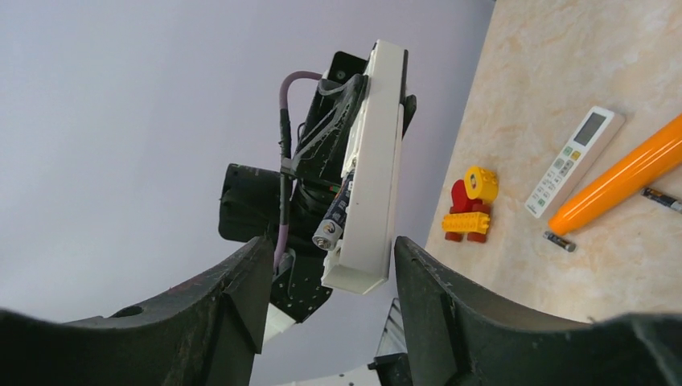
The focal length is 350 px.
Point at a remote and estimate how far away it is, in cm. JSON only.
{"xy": [600, 125], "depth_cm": 39.9}
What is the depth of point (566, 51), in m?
0.50
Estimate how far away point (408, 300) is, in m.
0.12
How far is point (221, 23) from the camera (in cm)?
65.8
